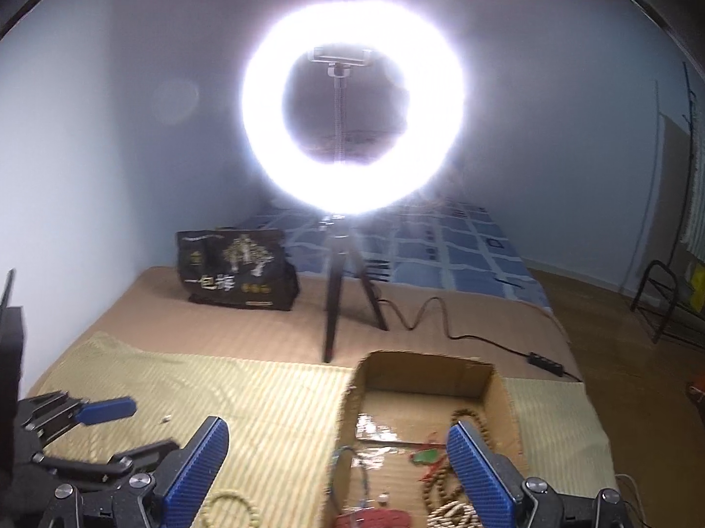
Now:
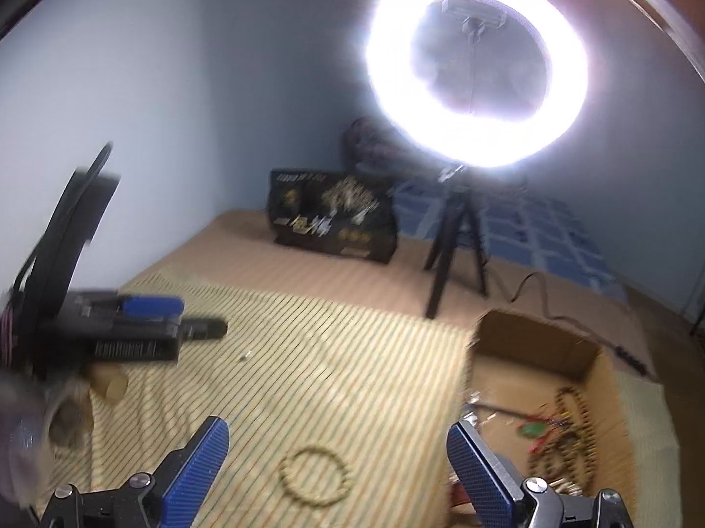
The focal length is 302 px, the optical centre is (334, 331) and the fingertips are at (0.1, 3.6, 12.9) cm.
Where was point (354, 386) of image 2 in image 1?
[256, 437]
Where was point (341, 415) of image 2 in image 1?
[246, 464]
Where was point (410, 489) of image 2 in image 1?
[308, 523]
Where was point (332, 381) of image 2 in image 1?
[238, 433]
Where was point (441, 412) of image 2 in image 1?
[330, 454]
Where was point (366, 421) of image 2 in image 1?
[267, 467]
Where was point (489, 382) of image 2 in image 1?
[379, 418]
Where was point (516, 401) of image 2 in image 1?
[407, 432]
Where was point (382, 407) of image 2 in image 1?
[280, 454]
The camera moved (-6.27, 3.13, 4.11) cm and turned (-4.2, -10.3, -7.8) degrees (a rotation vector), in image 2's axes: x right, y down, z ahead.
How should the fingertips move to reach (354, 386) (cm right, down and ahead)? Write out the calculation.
In image 1: (256, 437)
Lens distortion: too large to triangulate
Depth ≈ 29.4 cm
Right of the camera = (x - centre x) · depth / focal length = (354 - 334) · 29.4 / 302 = 1.9 cm
Down from the camera = (y - centre y) · depth / focal length = (386 - 331) · 29.4 / 302 = 5.4 cm
From the fingertips = (right, down, depth) - fingertips = (1.9, 5.4, 29.4) - (0.1, 3.6, 12.9) = (1.8, 1.8, 16.5) cm
Between the fingers? no
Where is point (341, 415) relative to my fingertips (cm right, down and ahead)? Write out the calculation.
In image 1: (246, 464)
Lens distortion: too large to triangulate
Depth ≈ 26.8 cm
Right of the camera = (x - centre x) · depth / focal length = (341 - 334) · 26.8 / 302 = 0.6 cm
Down from the camera = (y - centre y) · depth / focal length = (415 - 331) · 26.8 / 302 = 7.5 cm
From the fingertips = (right, down, depth) - fingertips = (0.6, 7.5, 26.8) - (0.1, 3.6, 12.9) = (0.5, 3.9, 13.9) cm
Between the fingers? no
